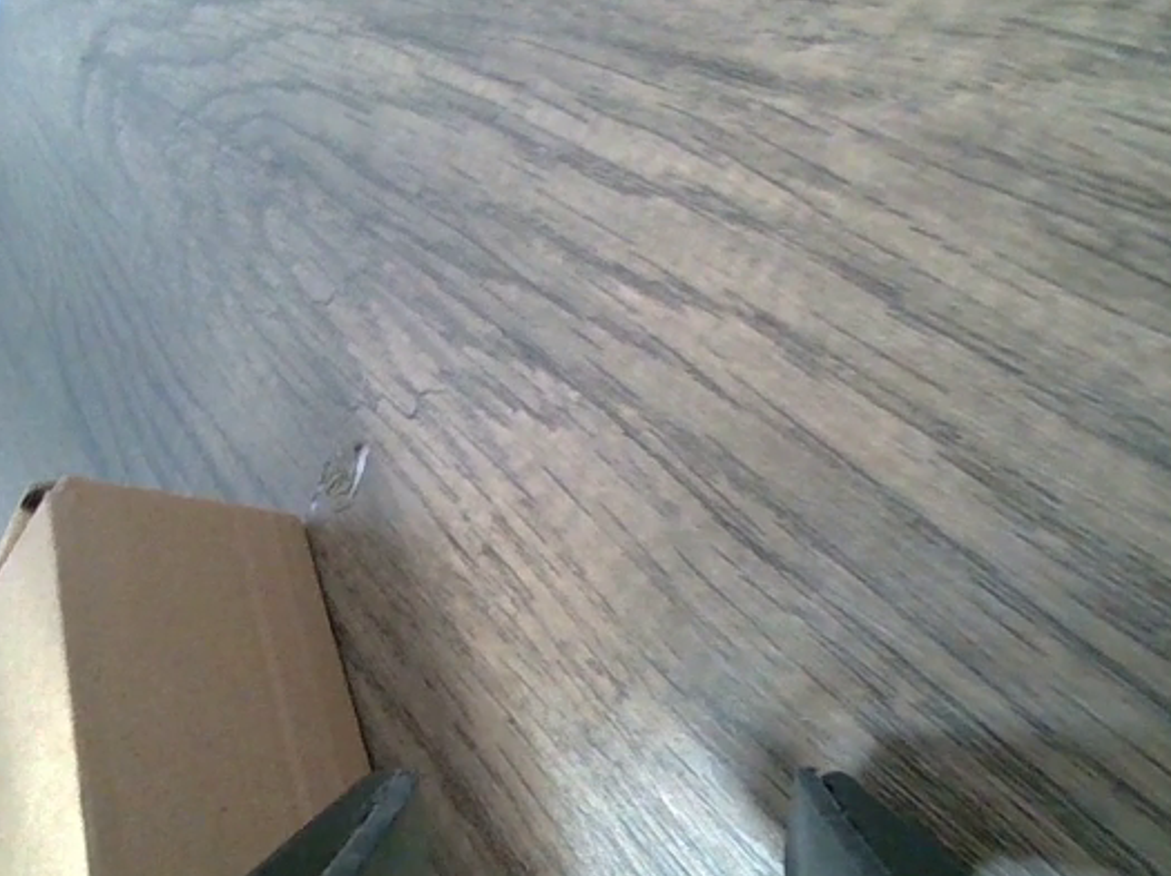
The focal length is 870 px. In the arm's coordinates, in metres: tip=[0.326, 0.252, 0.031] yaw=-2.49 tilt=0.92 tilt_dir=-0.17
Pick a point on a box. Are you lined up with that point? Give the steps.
Box: at (134, 721)
Spot straight below the gripper: (710, 802)
Gap right in the image ≈ -0.077 m
Gap up in the image ≈ 0.008 m
Image right, in the arm's axes = (cos(yaw), sin(yaw)) = (cos(-2.49), sin(-2.49)) = (-0.795, -0.606)
Image up, in the arm's axes = (-sin(yaw), cos(yaw)) = (0.606, -0.795)
Move = gap right × image right + gap up × image up = -0.077 × (-0.795, -0.606) + 0.008 × (0.606, -0.795) = (0.066, 0.040) m
Target = tip + move = (0.326, 0.252) + (0.066, 0.040) = (0.392, 0.292) m
Distance to move = √(0.066² + 0.040²) = 0.077 m
Lined up (within 0.02 m)? 0.077 ≥ 0.02, so no
